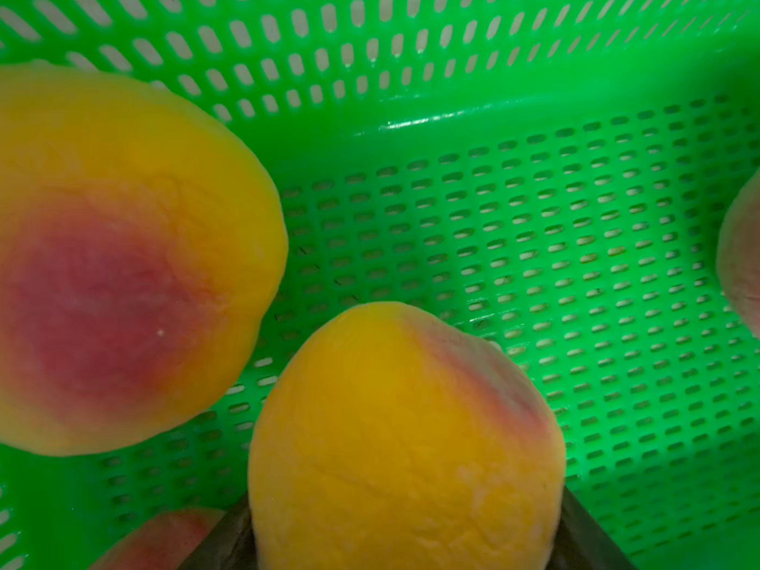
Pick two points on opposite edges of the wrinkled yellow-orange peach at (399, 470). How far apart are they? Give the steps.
Physical size ≈ 6.4 cm
Edges: (248, 470), (565, 470)
Apparent size = 565 − 248 = 317 px
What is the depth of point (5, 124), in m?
0.058
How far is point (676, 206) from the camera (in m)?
0.145
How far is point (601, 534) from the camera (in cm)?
6.6
